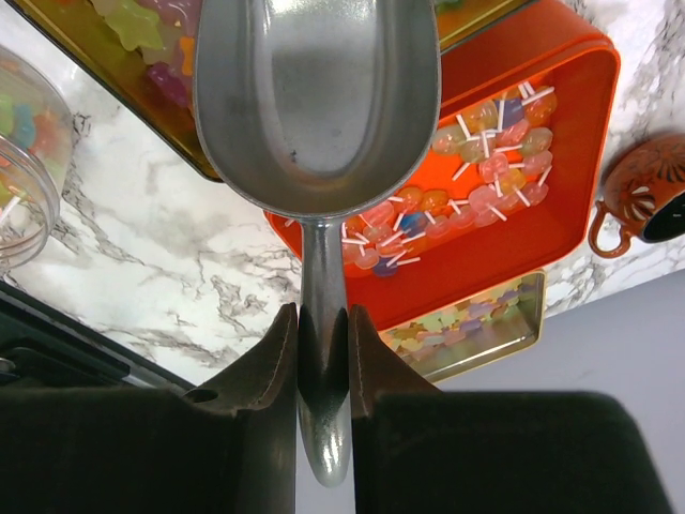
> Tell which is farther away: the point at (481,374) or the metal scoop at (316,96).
The point at (481,374).
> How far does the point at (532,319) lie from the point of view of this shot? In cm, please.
Approx. 45.3 cm.
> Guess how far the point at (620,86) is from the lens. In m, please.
Approx. 0.278 m.
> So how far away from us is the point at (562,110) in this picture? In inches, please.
Approx. 10.2 in.
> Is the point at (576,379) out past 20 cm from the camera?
Yes.
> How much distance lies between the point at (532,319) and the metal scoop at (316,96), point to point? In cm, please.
Approx. 38.7 cm.
